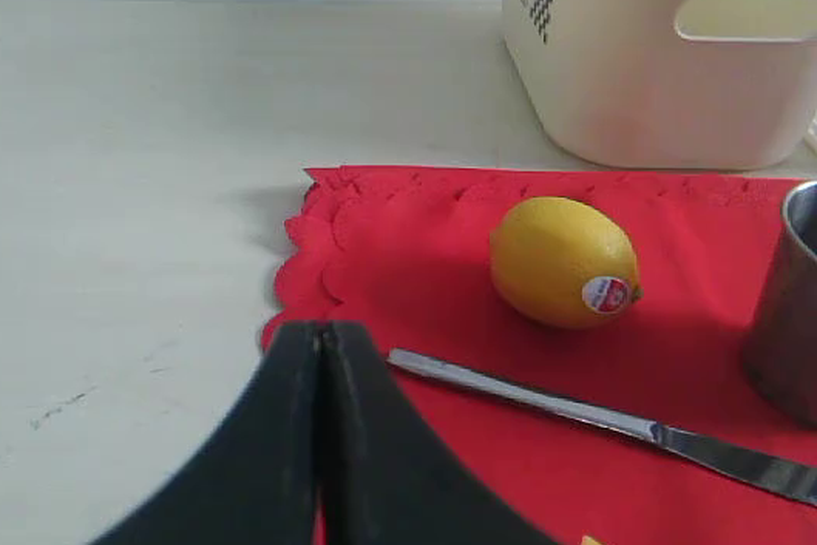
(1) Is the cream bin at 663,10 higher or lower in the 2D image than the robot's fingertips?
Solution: The cream bin at 663,10 is higher in the 2D image.
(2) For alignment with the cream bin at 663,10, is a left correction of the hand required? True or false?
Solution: false
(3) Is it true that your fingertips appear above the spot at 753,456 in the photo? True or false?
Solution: True.
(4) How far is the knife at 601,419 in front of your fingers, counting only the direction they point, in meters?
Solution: Looks like 0.152 meters.
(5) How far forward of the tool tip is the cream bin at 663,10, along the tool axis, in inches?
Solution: 11.8 inches in the pointing direction.
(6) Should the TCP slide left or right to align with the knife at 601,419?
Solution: I'm going with right.
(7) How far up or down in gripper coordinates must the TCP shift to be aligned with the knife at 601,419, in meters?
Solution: It's 0.127 meters down.
